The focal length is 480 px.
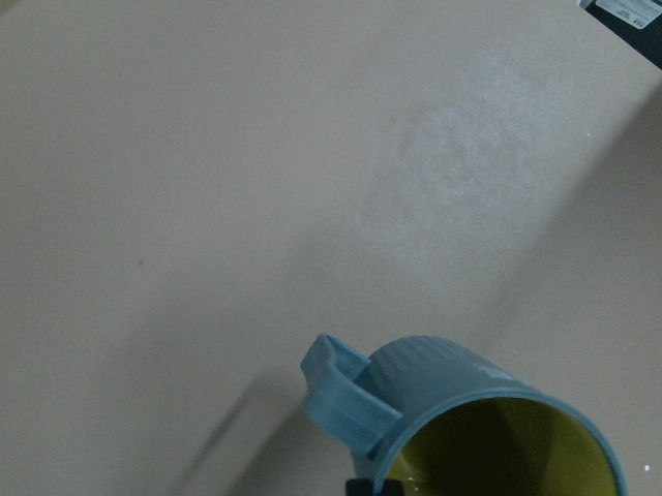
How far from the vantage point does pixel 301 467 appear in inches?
11.21

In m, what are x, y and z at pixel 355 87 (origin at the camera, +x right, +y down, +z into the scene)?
(0.016, -0.109, 0.327)

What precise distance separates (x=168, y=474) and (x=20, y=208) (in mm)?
184

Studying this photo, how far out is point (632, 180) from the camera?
33.8cm

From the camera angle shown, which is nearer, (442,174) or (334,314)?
(334,314)

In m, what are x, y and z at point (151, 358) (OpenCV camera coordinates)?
(-0.108, 0.067, 0.286)

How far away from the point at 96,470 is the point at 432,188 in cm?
26.8

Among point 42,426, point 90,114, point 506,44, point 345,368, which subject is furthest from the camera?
point 506,44

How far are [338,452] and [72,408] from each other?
158 millimetres

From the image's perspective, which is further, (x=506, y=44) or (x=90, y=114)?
(x=506, y=44)

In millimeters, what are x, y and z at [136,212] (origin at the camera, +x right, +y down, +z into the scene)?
(-123, -21, 299)

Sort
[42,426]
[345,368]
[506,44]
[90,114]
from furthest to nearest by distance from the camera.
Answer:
1. [506,44]
2. [90,114]
3. [42,426]
4. [345,368]

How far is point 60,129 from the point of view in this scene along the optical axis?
0.993 ft

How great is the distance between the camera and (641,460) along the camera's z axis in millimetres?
306

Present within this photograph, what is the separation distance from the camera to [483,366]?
0.203 meters

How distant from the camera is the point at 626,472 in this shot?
11.98 inches

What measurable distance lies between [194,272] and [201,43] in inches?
6.07

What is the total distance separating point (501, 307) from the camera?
0.313 metres

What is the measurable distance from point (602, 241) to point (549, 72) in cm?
12.6

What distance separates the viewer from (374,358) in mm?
221

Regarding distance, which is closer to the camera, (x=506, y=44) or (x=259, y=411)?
(x=259, y=411)

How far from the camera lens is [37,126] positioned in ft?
0.989

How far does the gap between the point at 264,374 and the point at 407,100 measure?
0.673 feet
